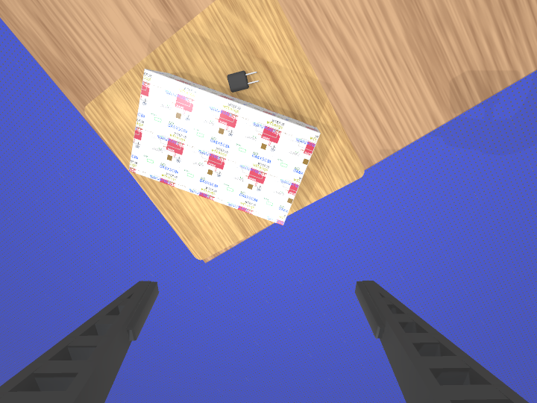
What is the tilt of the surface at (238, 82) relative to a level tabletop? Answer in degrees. 1
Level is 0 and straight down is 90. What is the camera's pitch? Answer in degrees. 69
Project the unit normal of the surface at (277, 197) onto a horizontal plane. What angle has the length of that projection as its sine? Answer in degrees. 0
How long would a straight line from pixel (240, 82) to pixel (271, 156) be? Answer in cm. 13
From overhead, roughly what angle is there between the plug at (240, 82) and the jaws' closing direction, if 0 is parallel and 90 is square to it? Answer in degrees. 14
